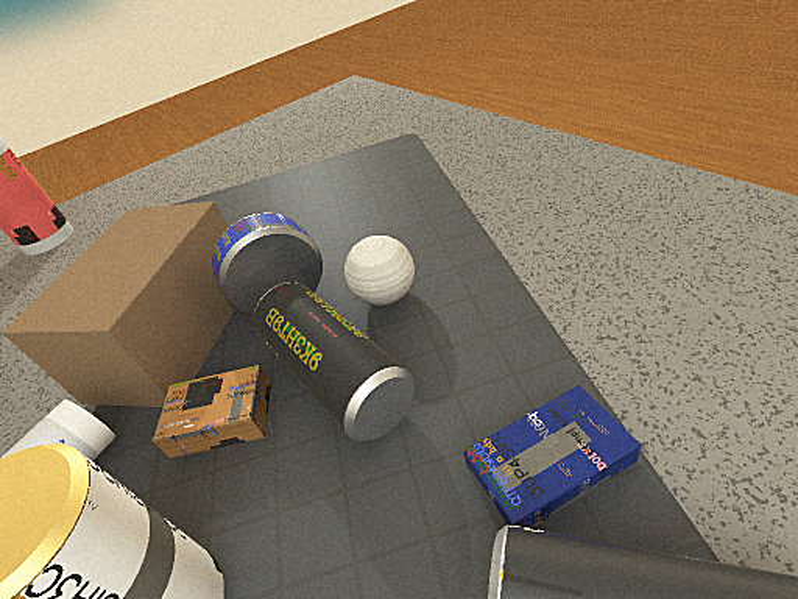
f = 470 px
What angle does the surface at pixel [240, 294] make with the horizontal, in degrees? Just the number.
90

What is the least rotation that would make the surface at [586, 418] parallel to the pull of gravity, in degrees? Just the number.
90

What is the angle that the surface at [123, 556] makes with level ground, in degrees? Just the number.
90

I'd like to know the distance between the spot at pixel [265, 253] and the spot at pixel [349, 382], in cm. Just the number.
15

